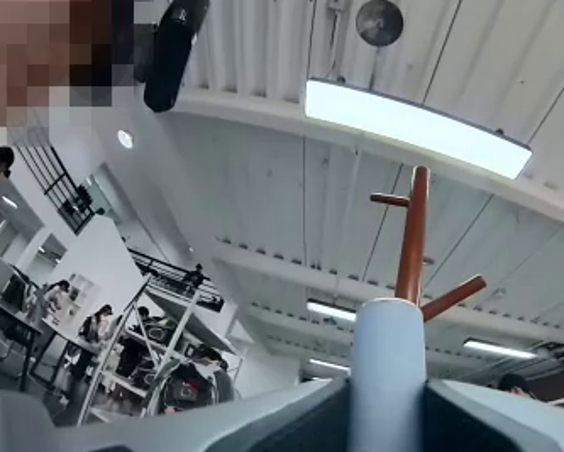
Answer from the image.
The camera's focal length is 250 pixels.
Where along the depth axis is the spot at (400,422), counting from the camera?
7.8 cm from the camera.
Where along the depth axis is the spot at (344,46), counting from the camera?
134.2 cm from the camera.
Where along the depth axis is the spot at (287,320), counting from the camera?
441.2 cm from the camera.
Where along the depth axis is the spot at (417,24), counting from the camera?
106.6 cm from the camera.
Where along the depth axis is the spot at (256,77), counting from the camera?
176.4 cm from the camera.
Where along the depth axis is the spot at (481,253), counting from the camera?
187.5 cm from the camera.
